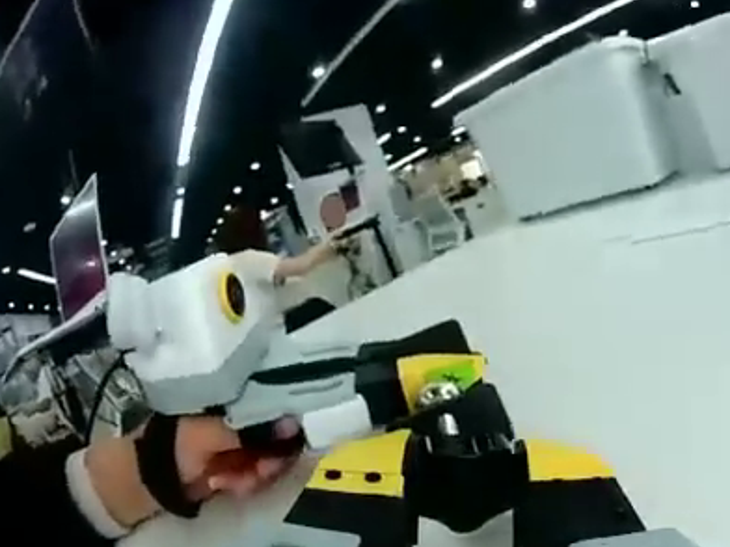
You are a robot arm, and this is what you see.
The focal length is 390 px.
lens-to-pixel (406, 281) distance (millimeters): 690
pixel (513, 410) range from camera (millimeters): 184
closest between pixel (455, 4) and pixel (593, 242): pixel (593, 242)
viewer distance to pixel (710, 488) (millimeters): 73
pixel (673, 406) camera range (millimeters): 117
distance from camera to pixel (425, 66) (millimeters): 4409
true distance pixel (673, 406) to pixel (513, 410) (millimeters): 83
